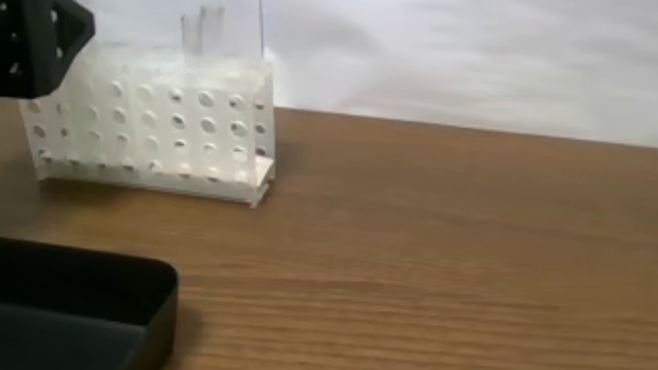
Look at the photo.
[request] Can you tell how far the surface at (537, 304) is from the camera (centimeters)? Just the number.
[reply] 40.3
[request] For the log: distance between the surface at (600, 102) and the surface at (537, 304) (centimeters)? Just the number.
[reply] 27.6
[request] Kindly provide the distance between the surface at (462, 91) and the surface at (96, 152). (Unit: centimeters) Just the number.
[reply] 32.7
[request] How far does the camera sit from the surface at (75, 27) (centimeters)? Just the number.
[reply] 43.9
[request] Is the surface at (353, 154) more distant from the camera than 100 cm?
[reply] no
